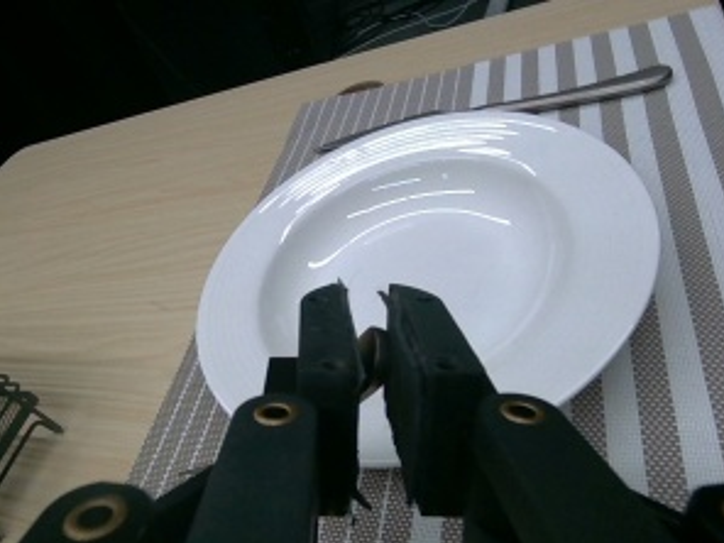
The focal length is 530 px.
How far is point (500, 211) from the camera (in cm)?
27.2
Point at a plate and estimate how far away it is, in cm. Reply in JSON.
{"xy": [480, 206], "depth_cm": 28.1}
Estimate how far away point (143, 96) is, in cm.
169.0
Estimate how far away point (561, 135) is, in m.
0.26
